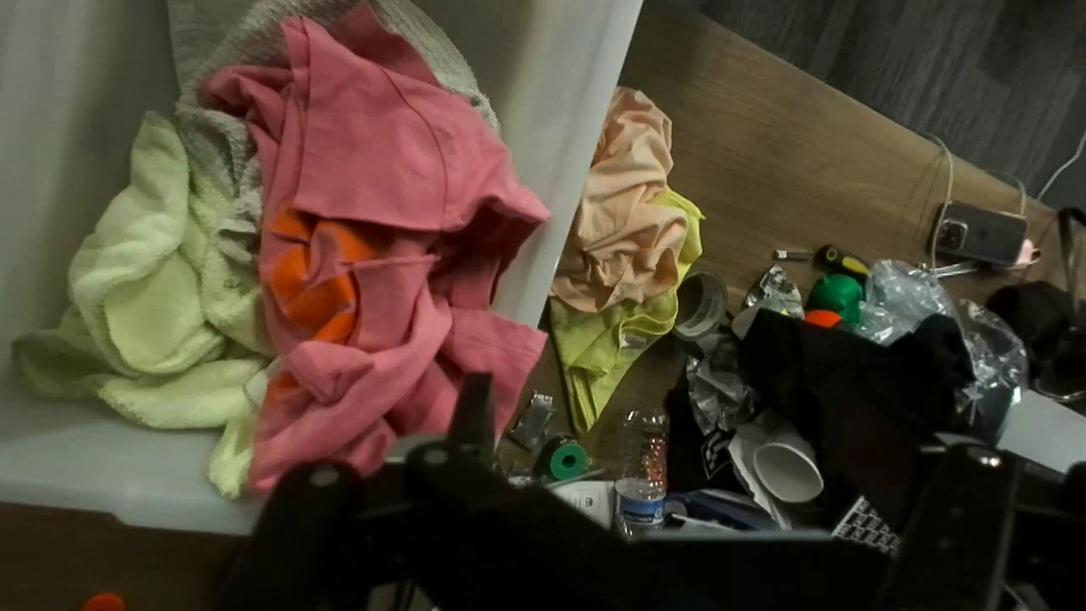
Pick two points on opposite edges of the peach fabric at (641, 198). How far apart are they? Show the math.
True size: about 21.5 cm
Edge pixels: (607, 306), (667, 118)
Size in the image = sqrt((667 - 607)^2 + (306 - 118)^2) = 197 px
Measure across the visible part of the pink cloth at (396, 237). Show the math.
True size: about 15.1 cm
Edge pixels: (261, 252), (542, 221)
Size in the image = sqrt((542 - 261)^2 + (252 - 221)^2) = 283 px
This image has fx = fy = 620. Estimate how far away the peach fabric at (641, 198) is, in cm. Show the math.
Depth = focal length * true size / size in the image = 620 * 21.5 / 197 = 67.7 cm
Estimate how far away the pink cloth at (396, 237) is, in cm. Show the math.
Depth = focal length * true size / size in the image = 620 * 15.1 / 283 = 33.1 cm
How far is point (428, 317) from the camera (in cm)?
31.7
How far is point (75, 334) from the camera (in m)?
0.321
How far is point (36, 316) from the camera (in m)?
0.329
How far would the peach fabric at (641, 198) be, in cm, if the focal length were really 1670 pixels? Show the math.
Depth = focal length * true size / size in the image = 1670 * 21.5 / 197 = 182.3 cm
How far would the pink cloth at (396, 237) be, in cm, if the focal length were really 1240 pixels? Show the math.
Depth = focal length * true size / size in the image = 1240 * 15.1 / 283 = 66.2 cm
